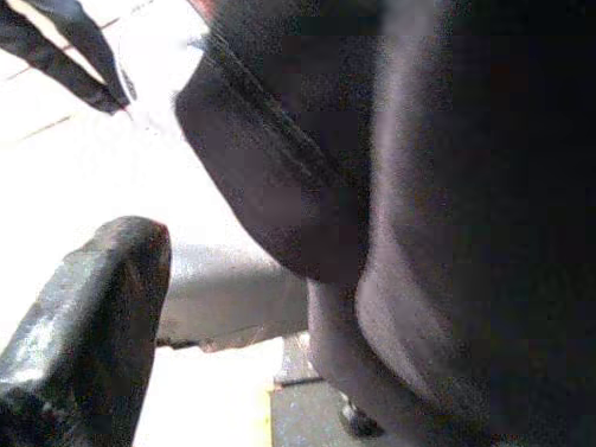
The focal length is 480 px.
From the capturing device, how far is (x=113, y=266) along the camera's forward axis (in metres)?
0.07

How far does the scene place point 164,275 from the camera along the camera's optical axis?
89 millimetres

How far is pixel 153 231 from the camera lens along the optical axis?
0.280ft

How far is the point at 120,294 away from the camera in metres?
0.07

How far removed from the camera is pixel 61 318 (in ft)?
0.20

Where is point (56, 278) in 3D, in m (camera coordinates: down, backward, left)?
(0.008, -0.071, 0.036)

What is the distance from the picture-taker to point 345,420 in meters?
0.75

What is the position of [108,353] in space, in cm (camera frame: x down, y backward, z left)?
(1.7, -6.3, 2.5)

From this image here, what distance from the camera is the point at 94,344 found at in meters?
0.06

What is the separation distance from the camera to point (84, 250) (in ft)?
0.26

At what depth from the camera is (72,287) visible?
6.6 centimetres
